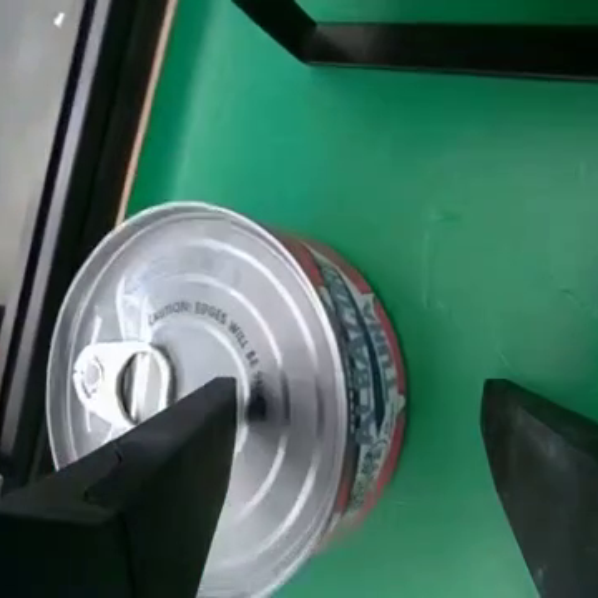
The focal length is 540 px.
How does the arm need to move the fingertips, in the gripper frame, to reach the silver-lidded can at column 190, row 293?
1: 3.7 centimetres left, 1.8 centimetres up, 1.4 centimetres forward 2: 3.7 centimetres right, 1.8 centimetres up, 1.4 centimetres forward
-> 1: 3.7 centimetres left, 1.8 centimetres up, 1.4 centimetres forward
